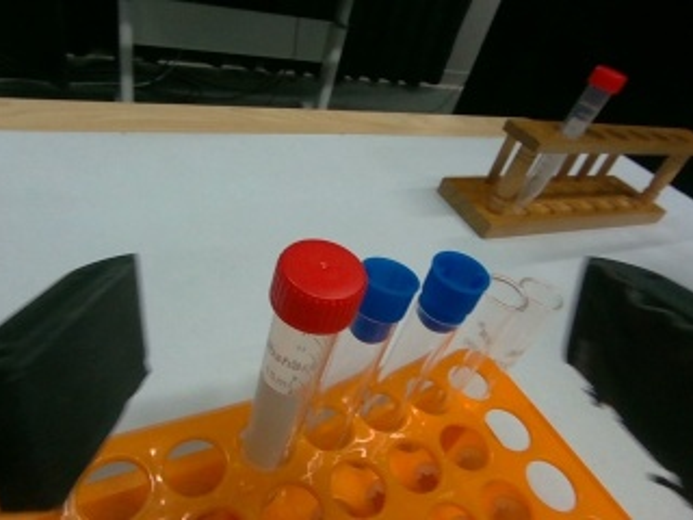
Compute the depth of pixel x=380, y=144 in camera coordinates. (Unit: mm)
~465 mm
is pixel x=315, y=50 behind pixel x=499, y=224 depth-wise
(Y/N)
Y
Let me know whether pixel x=217, y=378 is farther from the camera than 500 mm. (Y/N)
N
distance camera pixel x=432, y=50
(Unit: mm)
~2591 mm
Quick one: depth of pixel x=150, y=449? (Unit: mm)
~136 mm
Estimate the camera's range to pixel x=180, y=98. (Unit: mm)
~1808 mm
